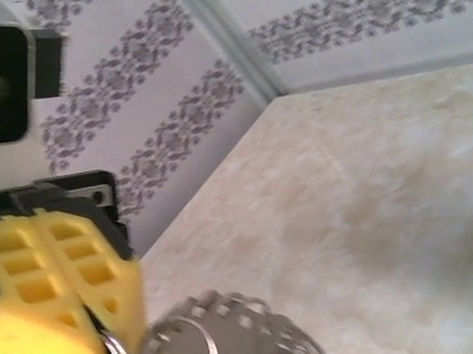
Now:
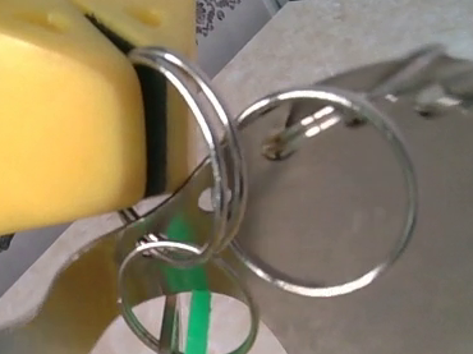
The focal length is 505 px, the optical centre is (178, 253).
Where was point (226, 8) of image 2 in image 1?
[222, 108]
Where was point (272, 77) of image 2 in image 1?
[264, 166]
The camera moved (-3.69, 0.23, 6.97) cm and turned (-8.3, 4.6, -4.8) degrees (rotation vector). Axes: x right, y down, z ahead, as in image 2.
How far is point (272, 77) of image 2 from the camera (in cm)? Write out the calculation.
In image 1: (264, 166)
Lens distortion: small
Without the rotation = (264, 166) rotated by (8.3, -4.6, 4.8) degrees = (235, 96)
Parallax in x = 235 - 272 = -37 px
Pixels from centre = 235 - 178 = 57 px
Depth = (focal length · move right - pixels from centre · move ahead) / parallax = (505 · (-3.69) - 57 · 6.97) / (-37) = (-1863.45 - 397.29) / (-37) = -2260.74 / (-37) = 61.1 cm
